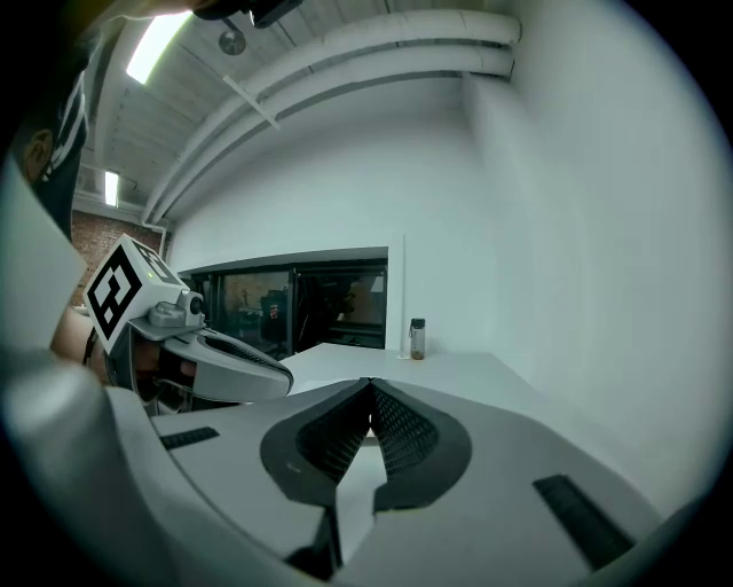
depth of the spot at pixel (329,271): 140 cm
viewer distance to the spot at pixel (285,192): 126 cm
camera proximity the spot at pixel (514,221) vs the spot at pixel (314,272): the spot at pixel (514,221)
